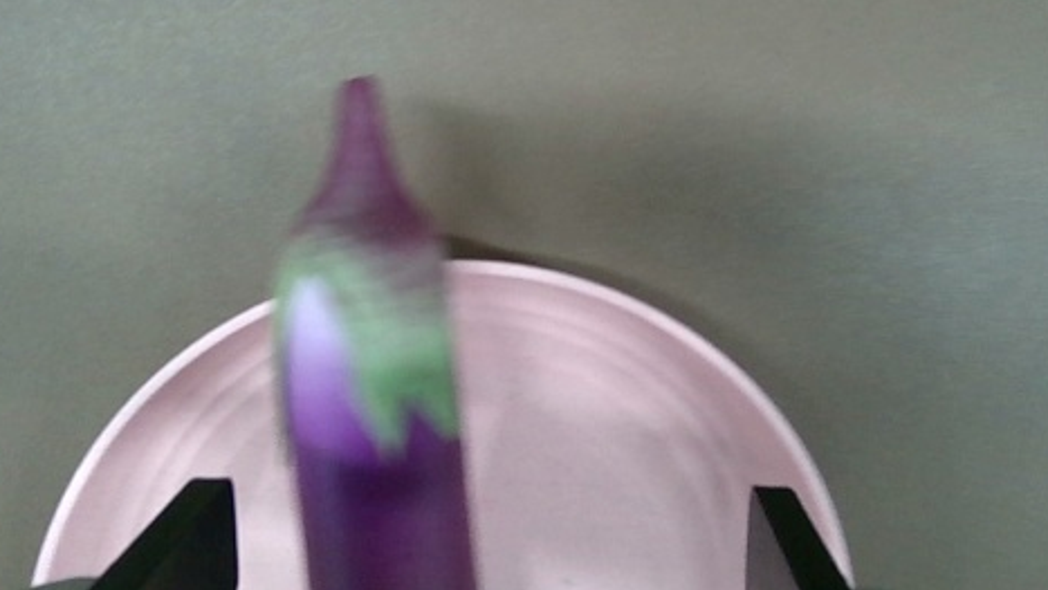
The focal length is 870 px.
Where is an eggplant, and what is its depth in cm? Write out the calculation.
Location: (387, 559)
Opposite edges: (281, 422), (457, 403)
Span in pixels = sqrt((457 - 281)^2 + (422 - 403)^2) = 177 px
Physical span ≈ 3.3 cm
Depth = focal length * physical span / span in pixels = 870 * 3.3 / 177 = 16.2 cm
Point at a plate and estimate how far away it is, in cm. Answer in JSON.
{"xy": [609, 445], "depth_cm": 22.2}
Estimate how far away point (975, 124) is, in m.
0.232
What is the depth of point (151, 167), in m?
0.215
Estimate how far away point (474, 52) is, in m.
0.220
